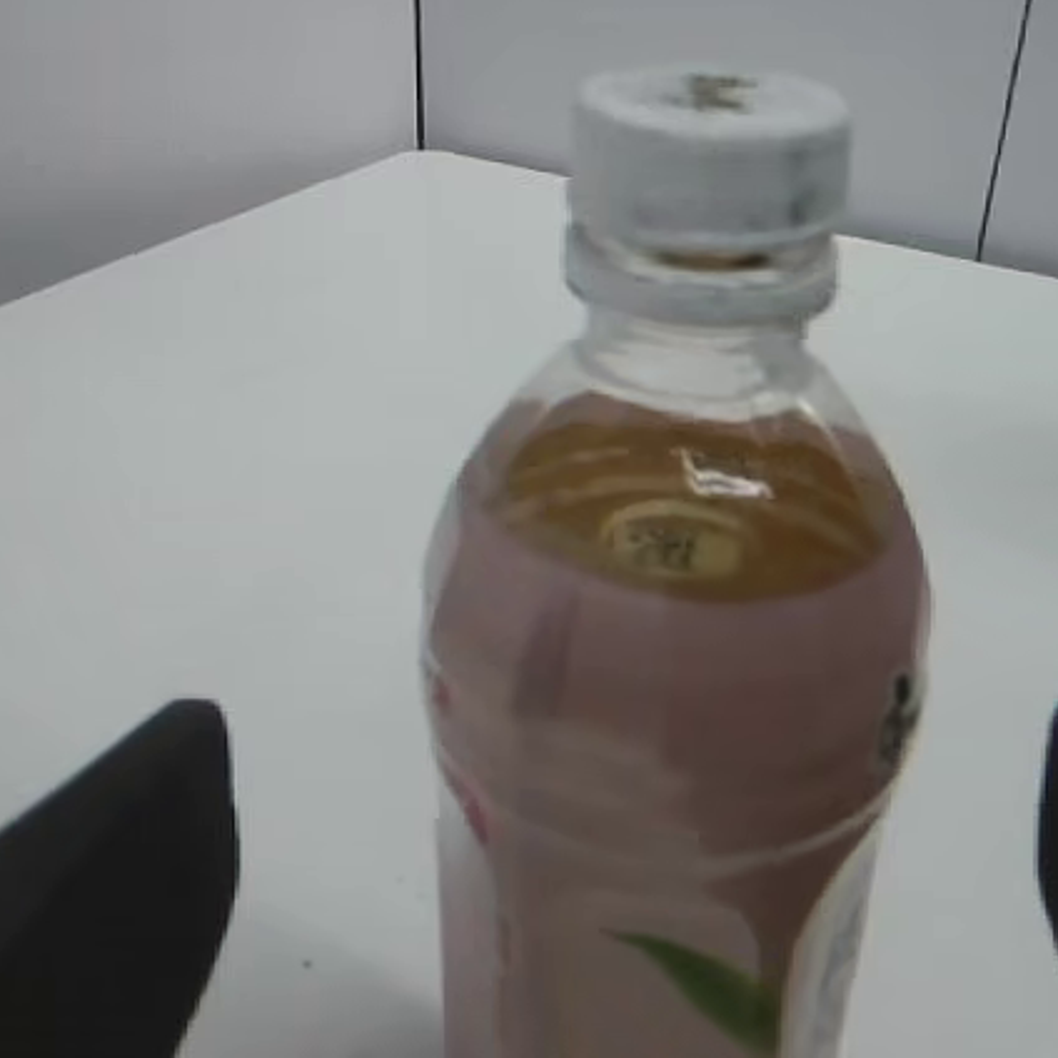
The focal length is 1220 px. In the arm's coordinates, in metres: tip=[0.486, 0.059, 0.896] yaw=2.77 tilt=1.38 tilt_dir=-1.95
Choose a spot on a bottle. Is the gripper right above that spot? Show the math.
Bottle: at (677, 687)
Where the gripper would land: (625, 981)
Error right in the image ≈ 0.003 m
Error up in the image ≈ 0.009 m
Image right, in the arm's axes = (cos(yaw), sin(yaw)) = (cos(2.77), sin(2.77)) = (-0.932, 0.363)
Image up, in the arm's axes = (-sin(yaw), cos(yaw)) = (-0.363, -0.932)
Move = error right × image right + error up × image up = 0.003 × (-0.932, 0.363) + 0.009 × (-0.363, -0.932) = (-0.006, -0.007) m
Target = tip + move = (0.486, 0.059) + (-0.006, -0.007) = (0.480, 0.052) m
Length of the move = √((-0.006)² + (-0.007)²) = 0.009 m
Lined up (within 0.02 m)? 0.009 < 0.02, so yes
